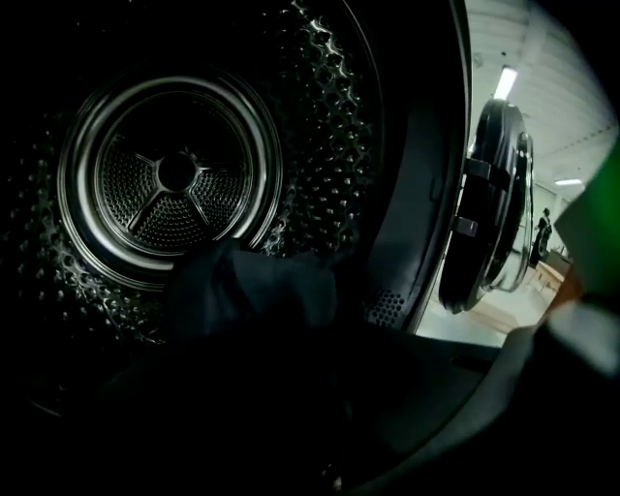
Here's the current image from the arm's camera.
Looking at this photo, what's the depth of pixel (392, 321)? 5.3 inches
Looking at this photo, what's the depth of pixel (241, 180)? 15.0 inches
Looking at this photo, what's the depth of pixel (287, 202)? 17.3 inches
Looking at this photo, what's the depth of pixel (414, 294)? 5.1 inches
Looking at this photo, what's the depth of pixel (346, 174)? 11.6 inches
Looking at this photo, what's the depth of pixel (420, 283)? 5.1 inches
